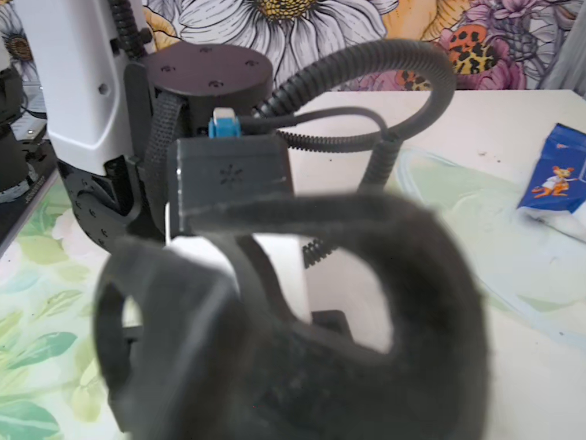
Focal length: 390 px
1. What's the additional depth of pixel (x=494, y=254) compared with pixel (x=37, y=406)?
0.136m.
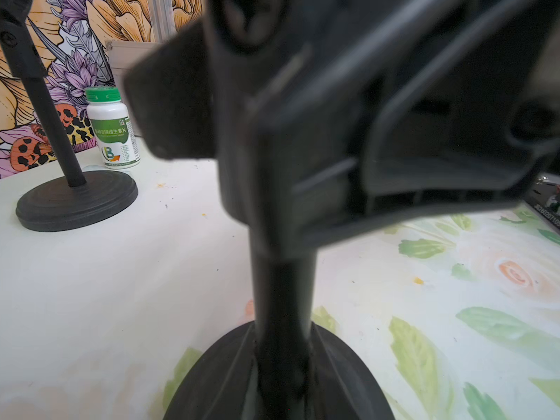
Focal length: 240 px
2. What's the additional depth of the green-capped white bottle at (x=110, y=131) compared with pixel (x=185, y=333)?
0.185m.
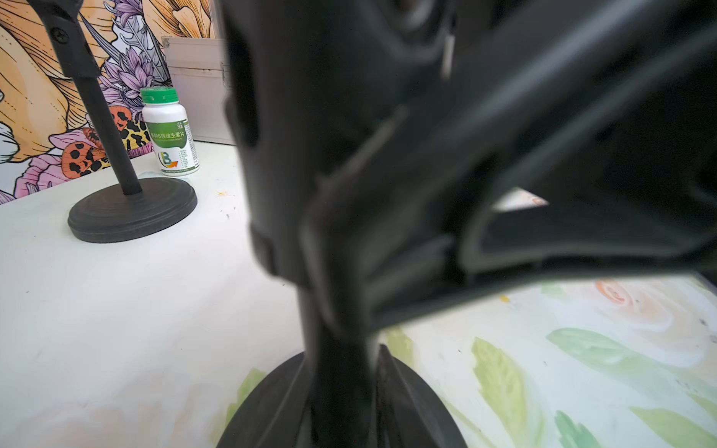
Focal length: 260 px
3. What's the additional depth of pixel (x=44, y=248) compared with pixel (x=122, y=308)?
0.047m.
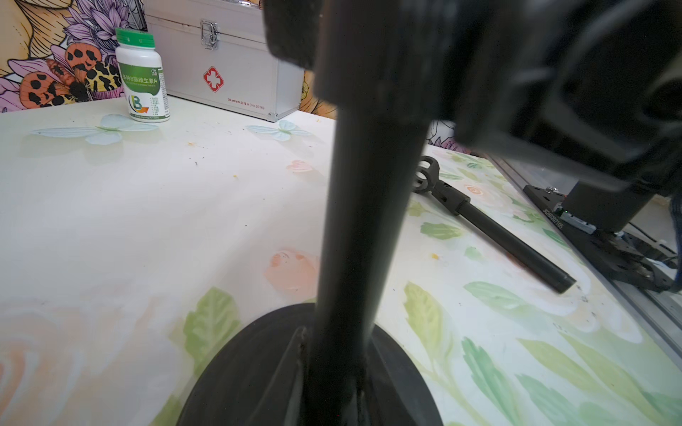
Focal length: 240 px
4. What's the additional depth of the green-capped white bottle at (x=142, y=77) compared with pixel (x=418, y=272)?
0.122m.
